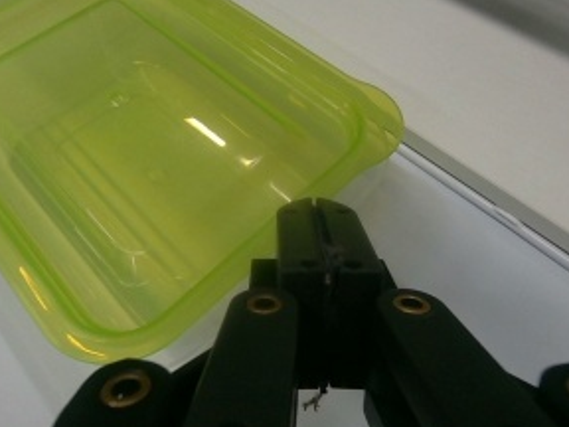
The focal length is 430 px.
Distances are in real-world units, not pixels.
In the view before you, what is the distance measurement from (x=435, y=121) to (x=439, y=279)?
63 mm

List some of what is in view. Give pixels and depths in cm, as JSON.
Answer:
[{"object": "yellow-green lid", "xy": [119, 149], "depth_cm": 18.1}]

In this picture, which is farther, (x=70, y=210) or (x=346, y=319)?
(x=70, y=210)

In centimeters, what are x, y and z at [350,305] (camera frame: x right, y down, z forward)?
(1.2, 1.7, 7.9)

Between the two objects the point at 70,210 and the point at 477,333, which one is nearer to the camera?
the point at 477,333

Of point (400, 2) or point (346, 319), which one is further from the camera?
point (400, 2)

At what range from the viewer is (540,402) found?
0.191 feet

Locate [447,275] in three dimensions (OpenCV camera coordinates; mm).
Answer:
(58, 22, 155)

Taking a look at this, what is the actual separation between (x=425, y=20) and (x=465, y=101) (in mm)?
52

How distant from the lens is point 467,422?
0.161ft

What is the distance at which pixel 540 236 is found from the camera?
6.19 inches

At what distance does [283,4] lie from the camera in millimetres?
211

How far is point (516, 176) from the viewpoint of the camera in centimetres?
15.9

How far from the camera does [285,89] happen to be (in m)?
0.187

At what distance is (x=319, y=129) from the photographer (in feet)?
0.603

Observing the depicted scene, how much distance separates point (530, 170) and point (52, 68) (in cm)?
21.6

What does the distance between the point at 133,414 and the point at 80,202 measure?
0.135 metres

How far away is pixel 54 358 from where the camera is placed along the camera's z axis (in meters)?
0.142
